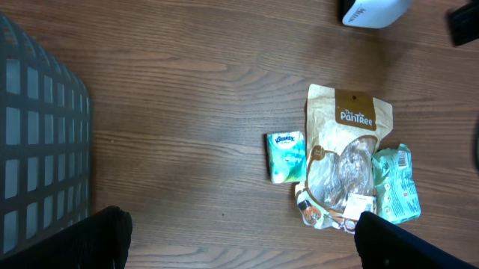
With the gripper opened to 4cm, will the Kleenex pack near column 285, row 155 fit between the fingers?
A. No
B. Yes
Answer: A
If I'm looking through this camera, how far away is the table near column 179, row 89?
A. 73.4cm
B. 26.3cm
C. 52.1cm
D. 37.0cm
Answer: D
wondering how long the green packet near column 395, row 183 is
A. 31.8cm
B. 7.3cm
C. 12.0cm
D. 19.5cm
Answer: C
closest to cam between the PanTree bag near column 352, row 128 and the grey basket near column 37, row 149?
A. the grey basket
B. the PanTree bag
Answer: A
